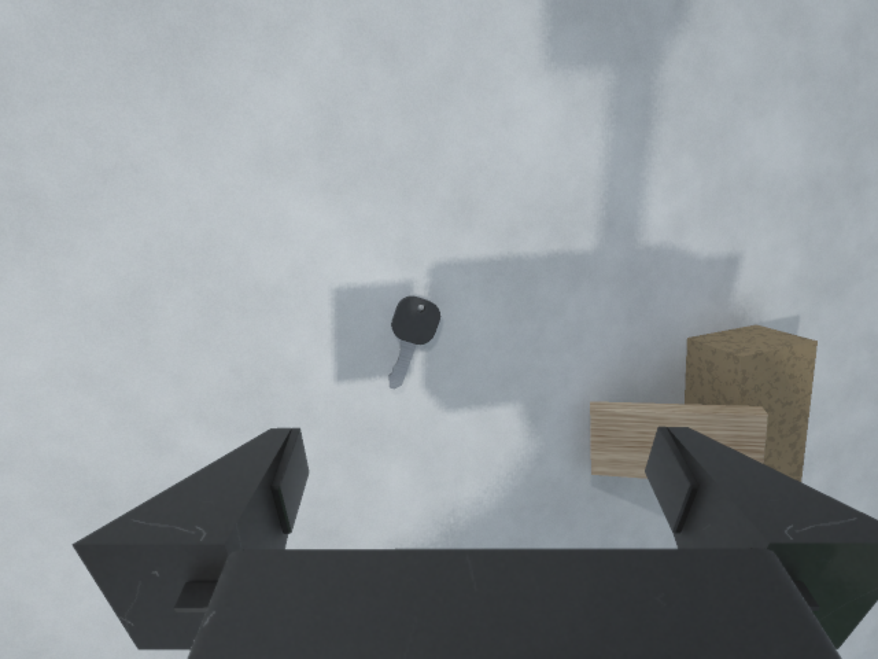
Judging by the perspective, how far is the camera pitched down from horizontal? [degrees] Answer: 70°.
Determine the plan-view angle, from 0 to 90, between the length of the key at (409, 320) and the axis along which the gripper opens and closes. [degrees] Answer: 69°.
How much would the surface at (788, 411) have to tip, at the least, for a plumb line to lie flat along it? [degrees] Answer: 90°.
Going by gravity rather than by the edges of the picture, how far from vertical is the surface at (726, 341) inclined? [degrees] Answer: 0°.
